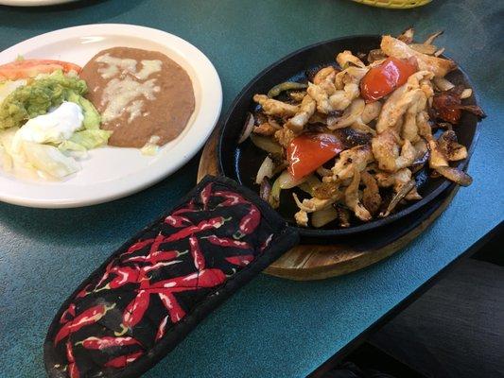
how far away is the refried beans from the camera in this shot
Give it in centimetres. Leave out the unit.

72.1

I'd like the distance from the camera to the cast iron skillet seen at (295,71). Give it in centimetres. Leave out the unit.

69.1

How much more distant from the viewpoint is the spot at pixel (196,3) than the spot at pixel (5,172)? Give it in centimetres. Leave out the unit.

24.0

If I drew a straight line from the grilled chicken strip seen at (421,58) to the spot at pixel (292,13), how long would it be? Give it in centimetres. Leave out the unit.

25.0

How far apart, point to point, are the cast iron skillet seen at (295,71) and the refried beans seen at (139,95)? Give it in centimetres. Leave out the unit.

15.7

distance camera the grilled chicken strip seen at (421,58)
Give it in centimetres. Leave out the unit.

64.2

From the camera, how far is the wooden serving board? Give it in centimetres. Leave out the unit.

56.9

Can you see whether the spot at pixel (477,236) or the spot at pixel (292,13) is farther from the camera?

spot at pixel (292,13)

